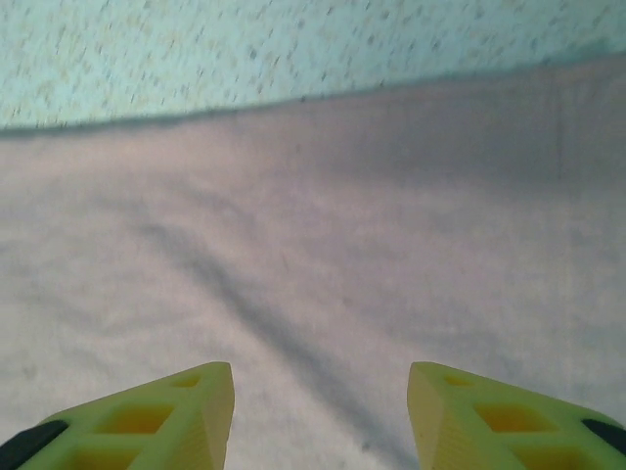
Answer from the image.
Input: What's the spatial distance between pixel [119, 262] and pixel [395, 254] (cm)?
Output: 15 cm
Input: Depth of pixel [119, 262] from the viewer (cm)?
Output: 21 cm
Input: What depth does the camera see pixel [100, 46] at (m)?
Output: 0.22 m
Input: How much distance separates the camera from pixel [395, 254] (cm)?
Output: 18 cm
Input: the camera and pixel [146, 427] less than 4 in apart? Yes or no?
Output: yes
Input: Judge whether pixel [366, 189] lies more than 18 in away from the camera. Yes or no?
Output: no
